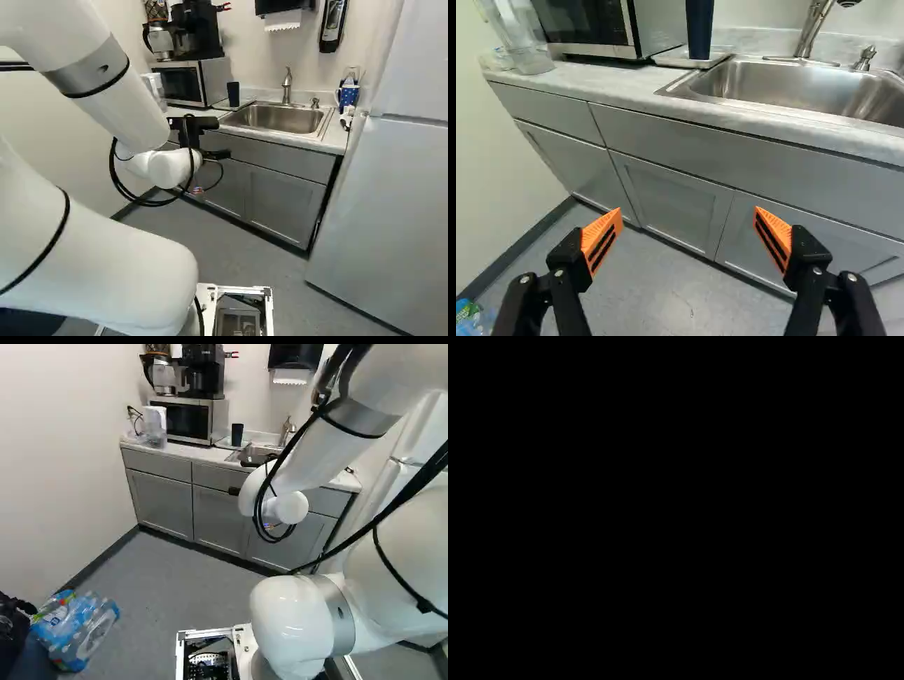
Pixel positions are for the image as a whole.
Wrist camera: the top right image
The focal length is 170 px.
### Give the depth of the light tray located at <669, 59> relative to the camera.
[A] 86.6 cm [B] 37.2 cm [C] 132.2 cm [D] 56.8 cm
[D] 56.8 cm

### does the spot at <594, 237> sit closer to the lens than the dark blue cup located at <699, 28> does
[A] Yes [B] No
[A] Yes

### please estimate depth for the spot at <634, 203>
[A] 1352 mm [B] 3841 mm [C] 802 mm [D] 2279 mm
[C] 802 mm

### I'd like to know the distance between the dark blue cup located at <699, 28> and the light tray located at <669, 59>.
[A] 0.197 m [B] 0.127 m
[B] 0.127 m

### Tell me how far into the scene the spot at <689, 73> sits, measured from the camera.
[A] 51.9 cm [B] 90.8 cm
[A] 51.9 cm

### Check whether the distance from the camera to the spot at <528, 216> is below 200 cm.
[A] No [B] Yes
[B] Yes

